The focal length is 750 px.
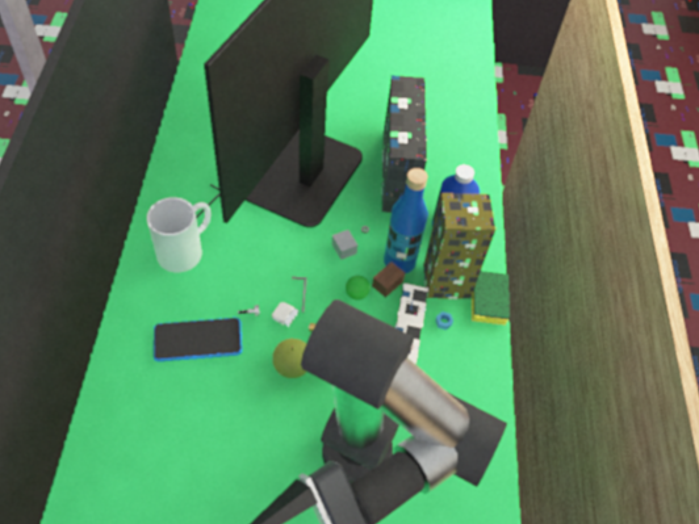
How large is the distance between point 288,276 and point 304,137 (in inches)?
9.71

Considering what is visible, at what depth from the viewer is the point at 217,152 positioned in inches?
41.62

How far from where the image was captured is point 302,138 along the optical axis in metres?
1.33

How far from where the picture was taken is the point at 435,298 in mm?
1317

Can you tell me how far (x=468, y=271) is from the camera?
124.7 cm

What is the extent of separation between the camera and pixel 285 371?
1176 millimetres

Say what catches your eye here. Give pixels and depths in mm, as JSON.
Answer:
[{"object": "ball", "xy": [358, 288], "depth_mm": 1273}, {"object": "sponge", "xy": [490, 298], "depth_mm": 1294}, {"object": "bottle", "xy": [407, 223], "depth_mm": 1224}, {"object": "monitor", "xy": [291, 84], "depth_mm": 1198}]

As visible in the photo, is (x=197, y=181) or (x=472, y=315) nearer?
(x=472, y=315)

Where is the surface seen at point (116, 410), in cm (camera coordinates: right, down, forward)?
(-36.2, 23.0, 116.4)

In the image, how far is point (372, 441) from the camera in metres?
1.02

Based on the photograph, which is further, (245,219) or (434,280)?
(245,219)

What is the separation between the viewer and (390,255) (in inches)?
51.57

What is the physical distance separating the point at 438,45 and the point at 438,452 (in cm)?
111.8

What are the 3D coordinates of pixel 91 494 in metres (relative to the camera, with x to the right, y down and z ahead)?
(-0.375, 0.338, 1.090)

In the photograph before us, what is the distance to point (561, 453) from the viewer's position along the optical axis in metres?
1.62

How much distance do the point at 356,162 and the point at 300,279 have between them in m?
0.29

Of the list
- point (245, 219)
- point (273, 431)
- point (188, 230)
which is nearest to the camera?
point (273, 431)

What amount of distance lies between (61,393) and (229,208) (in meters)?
0.57
